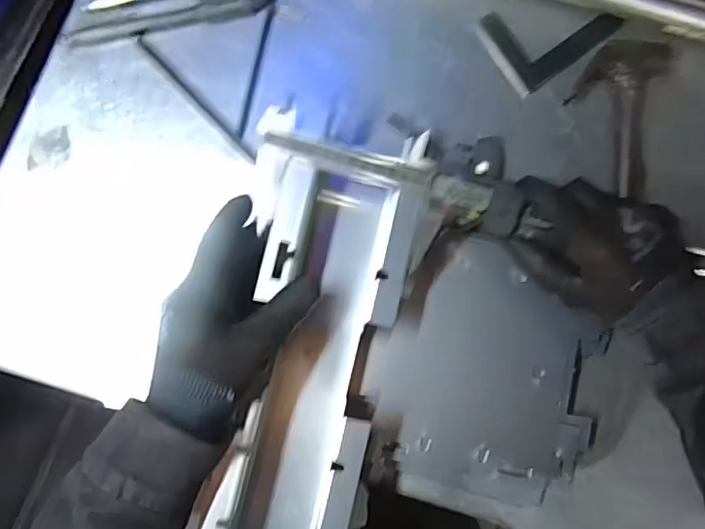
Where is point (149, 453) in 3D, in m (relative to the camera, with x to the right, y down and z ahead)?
(-0.119, 0.112, 0.335)

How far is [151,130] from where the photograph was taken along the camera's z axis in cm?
47.8

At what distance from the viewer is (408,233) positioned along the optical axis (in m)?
0.398

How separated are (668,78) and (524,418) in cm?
35.9

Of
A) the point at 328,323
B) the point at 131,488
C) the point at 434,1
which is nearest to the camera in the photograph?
the point at 131,488

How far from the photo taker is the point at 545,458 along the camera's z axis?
1.446 ft

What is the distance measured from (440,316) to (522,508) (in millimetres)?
181

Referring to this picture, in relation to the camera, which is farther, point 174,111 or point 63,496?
point 174,111

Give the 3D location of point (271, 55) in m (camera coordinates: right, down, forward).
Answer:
(-0.068, -0.179, 0.477)

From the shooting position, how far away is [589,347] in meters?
0.458

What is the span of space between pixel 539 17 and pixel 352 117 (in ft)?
0.642

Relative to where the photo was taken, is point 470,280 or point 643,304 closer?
point 643,304

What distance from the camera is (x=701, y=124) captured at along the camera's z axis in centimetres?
49.7

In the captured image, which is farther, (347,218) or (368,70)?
(368,70)

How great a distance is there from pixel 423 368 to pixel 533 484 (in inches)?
5.46

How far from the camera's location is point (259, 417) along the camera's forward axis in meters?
0.390

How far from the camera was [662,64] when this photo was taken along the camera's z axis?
1.523ft

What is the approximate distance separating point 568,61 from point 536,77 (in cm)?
3.2

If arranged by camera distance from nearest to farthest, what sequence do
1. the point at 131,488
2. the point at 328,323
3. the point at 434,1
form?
the point at 131,488 < the point at 328,323 < the point at 434,1

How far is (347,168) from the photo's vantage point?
40.1cm

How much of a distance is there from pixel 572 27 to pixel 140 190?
41.0 cm

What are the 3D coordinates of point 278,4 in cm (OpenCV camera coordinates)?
(-6.2, -22.3, 47.6)

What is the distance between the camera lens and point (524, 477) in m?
0.440
